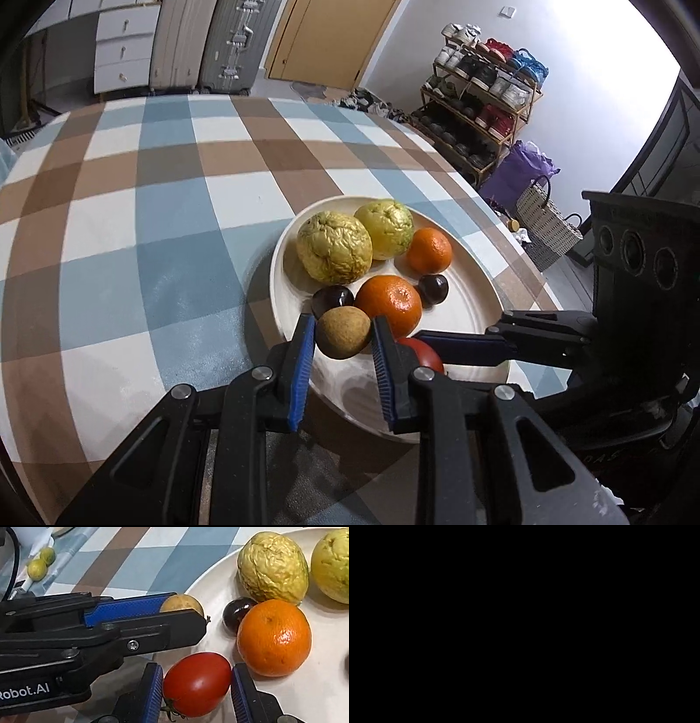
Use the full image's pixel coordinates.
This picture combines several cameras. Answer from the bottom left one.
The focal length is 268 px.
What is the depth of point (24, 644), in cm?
9.1
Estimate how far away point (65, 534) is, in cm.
76.5
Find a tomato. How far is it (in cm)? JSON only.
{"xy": [197, 684], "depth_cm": 11.4}
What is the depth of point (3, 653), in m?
0.08
